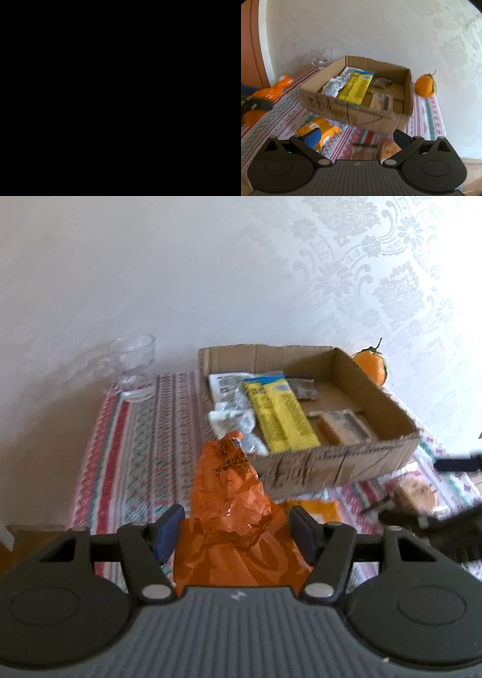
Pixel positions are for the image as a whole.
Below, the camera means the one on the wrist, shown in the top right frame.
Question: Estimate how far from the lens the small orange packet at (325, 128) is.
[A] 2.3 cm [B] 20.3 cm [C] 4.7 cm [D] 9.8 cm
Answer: B

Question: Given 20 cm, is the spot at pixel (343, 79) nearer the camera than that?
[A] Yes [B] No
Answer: B

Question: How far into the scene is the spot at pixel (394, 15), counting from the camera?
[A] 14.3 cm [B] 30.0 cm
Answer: B

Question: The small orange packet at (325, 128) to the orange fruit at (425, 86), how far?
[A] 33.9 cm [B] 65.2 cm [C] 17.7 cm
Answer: A

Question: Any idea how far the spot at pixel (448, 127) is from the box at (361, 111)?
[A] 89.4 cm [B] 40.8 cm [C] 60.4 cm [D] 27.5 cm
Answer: C

